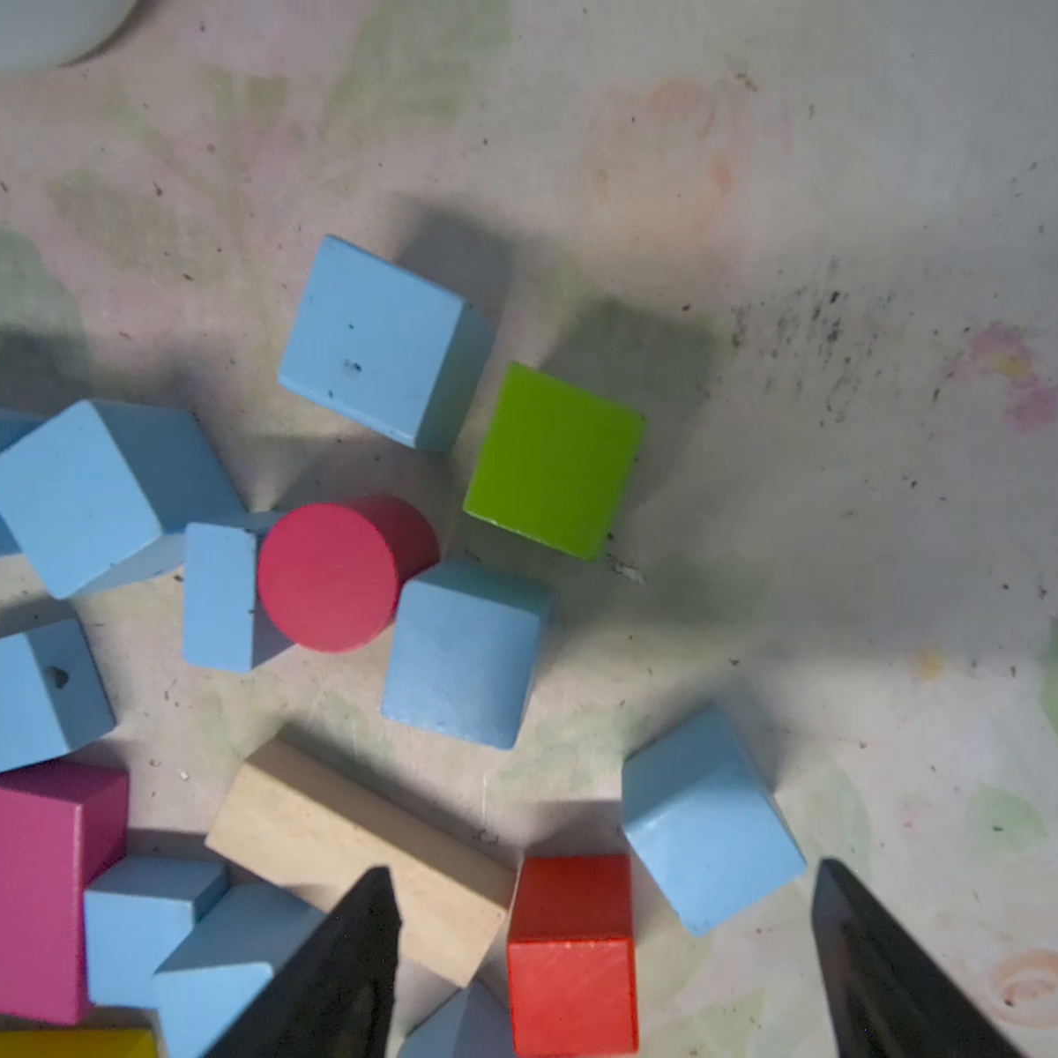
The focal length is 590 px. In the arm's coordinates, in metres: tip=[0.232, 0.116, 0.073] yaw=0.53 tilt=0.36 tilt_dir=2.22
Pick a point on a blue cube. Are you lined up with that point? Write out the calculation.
Blue cube: pixel (707, 818)
Where the gripper would land: (605, 725)
Error right in the picture ≈ 0.023 m
Error up in the picture ≈ -0.008 m
Picture right, in the arm's axes = (cos(yaw), sin(yaw)) = (cos(0.53), sin(0.53)) = (0.863, 0.506)
Picture up, in the arm's axes = (-sin(yaw), cos(yaw)) = (-0.506, 0.863)
Move = error right × picture right + error up × picture up = 0.023 × (0.863, 0.506) + (-0.008) × (-0.506, 0.863) = (0.024, 0.005) m
New position = tip + move = (0.232, 0.116) + (0.024, 0.005) = (0.256, 0.121) m
Distance to move = √(0.024² + 0.005²) = 0.025 m
Lined up (within 0.02 m)? 0.025 ≥ 0.02, so no
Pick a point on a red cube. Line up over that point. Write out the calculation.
Red cube: pixel (570, 942)
Where the gripper would land: (605, 725)
Error right in the picture ≈ -0.006 m
Error up in the picture ≈ -0.037 m
Picture right, in the arm's axes = (cos(yaw), sin(yaw)) = (cos(0.53), sin(0.53)) = (0.863, 0.506)
Picture up, in the arm's axes = (-sin(yaw), cos(yaw)) = (-0.506, 0.863)
Move = error right × picture right + error up × picture up = -0.006 × (0.863, 0.506) + (-0.037) × (-0.506, 0.863) = (0.014, -0.035) m
New position = tip + move = (0.232, 0.116) + (0.014, -0.035) = (0.246, 0.081) m
Distance to move = √(0.014² + (-0.035)²) = 0.038 m
Already lined up (within 0.02 m)? 0.038 ≥ 0.02, so no
